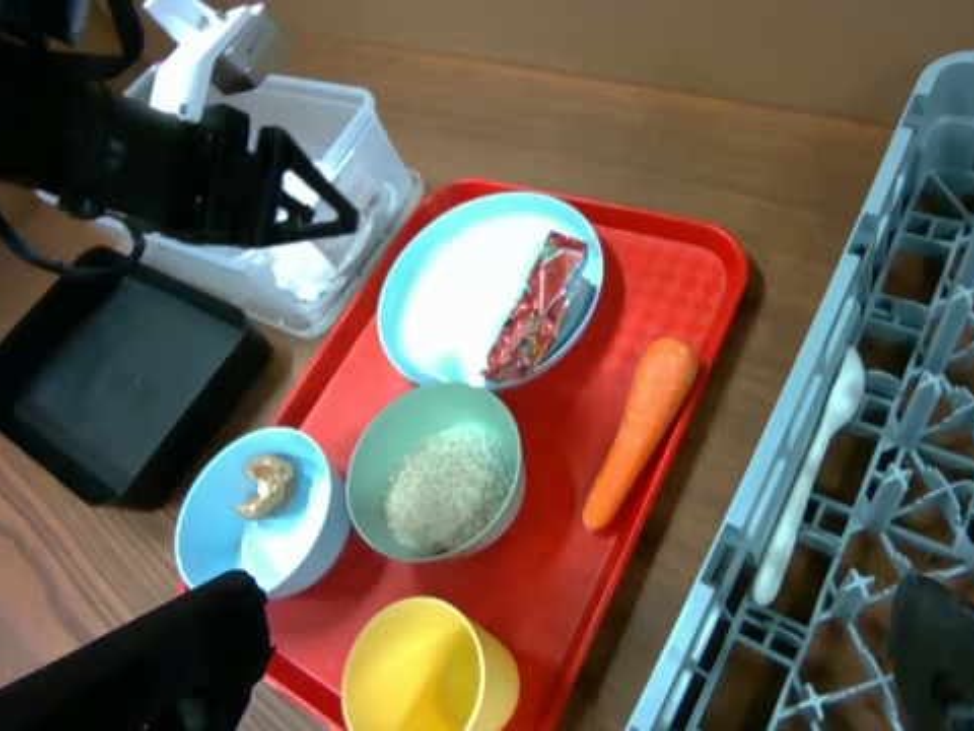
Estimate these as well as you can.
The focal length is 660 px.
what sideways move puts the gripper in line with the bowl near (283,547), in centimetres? Left by 20.6 centimetres.
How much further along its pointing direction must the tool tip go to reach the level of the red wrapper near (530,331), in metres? 0.367 metres.
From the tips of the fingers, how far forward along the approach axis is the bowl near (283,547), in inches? 11.4 inches.
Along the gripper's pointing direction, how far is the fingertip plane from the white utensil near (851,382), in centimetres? 26.7 centimetres.
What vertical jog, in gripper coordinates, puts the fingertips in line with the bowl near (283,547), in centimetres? Down by 23.5 centimetres.
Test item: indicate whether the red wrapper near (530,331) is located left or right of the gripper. Left.
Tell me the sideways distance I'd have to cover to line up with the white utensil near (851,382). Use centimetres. Right by 15.6 centimetres.
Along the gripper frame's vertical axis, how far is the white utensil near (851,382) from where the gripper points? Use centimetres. Down by 9.4 centimetres.
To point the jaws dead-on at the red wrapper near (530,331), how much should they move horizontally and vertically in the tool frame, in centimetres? Left by 3.5 centimetres, down by 10.4 centimetres.
